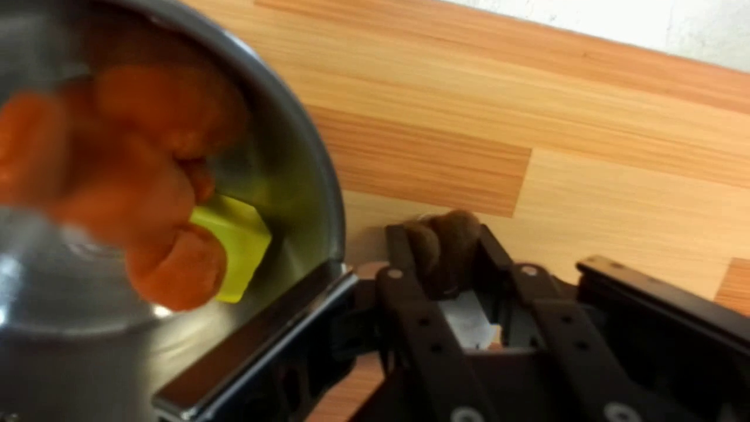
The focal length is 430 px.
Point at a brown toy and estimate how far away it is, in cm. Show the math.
Position in the image: (176, 264)
Opposite edges: (165, 233), (193, 307)
Apparent size = sqrt((193 - 165)**2 + (307 - 233)**2) = 79 px
True size ~ 2.8 cm
Depth = focal length * true size / apparent size = 430 * 2.8 / 79 = 15.2 cm
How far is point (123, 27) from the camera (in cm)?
14.5
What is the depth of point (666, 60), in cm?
17.5
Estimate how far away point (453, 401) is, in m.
0.075
